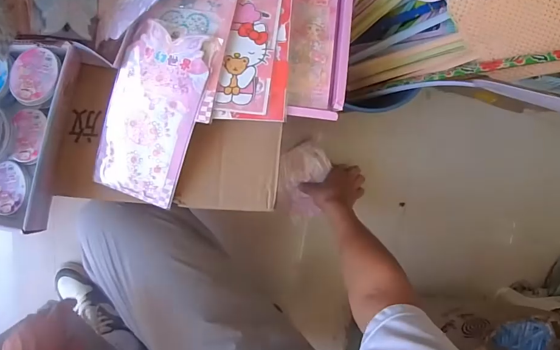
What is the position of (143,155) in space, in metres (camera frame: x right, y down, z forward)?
(-0.159, -0.023, 0.415)

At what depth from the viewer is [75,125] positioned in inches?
16.62

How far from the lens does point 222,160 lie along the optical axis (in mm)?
459

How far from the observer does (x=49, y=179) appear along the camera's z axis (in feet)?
1.251

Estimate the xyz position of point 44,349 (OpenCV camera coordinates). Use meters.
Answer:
(-0.248, 0.179, 0.302)

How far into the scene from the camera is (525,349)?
1.831ft

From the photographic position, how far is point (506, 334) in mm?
588

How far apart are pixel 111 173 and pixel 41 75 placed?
15.0 centimetres

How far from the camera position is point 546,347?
1.814ft

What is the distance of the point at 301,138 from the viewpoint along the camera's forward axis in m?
0.776

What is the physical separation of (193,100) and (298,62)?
136mm

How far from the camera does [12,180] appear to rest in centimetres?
36.7

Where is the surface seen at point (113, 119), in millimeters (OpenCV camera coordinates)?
(-197, -66, 409)

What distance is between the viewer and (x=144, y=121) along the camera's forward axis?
0.406m

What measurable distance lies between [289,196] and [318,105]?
1.259 feet
